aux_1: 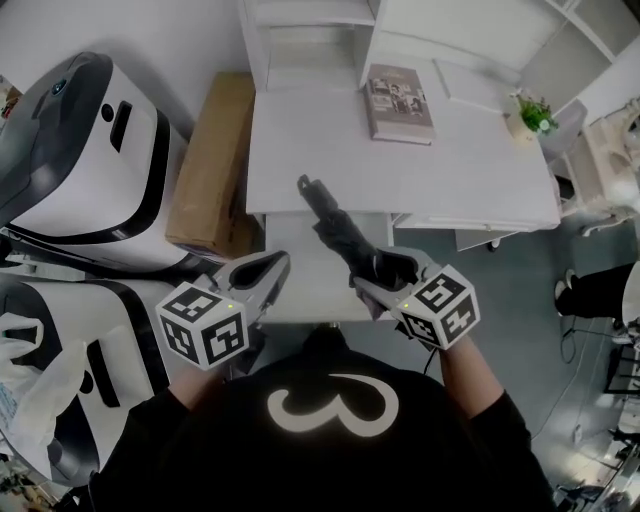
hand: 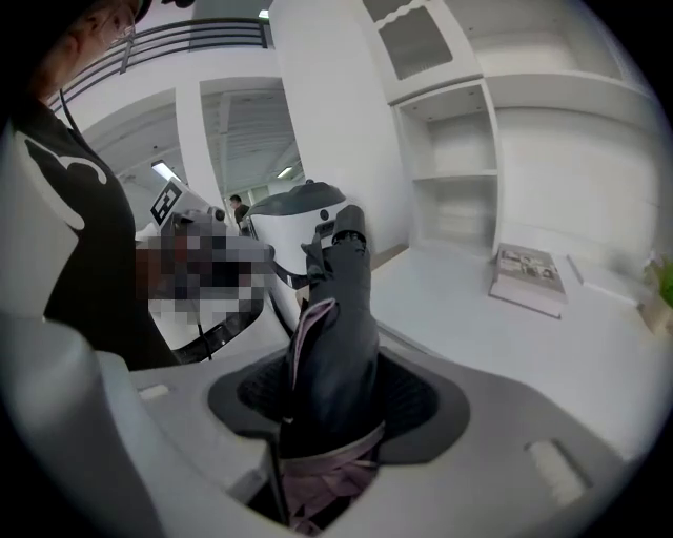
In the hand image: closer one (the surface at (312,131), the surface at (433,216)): surface at (433,216)
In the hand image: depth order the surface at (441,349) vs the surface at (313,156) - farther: surface at (313,156)
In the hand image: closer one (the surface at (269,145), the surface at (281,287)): surface at (281,287)
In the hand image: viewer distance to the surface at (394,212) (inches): 32.8
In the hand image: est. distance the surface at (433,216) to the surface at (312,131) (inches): 45.8
